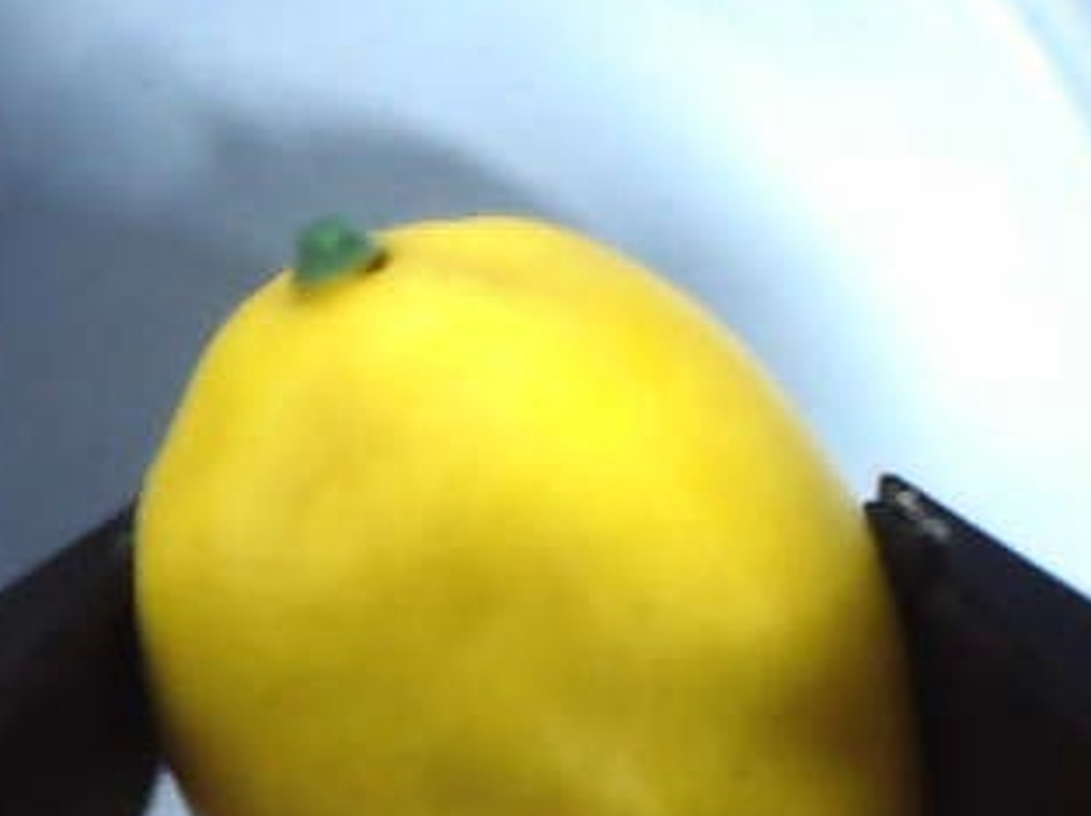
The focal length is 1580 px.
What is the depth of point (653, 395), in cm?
11.4
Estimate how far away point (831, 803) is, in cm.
10.7
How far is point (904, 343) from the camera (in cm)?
20.2
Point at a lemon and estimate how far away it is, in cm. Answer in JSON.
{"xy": [521, 632], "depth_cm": 10.3}
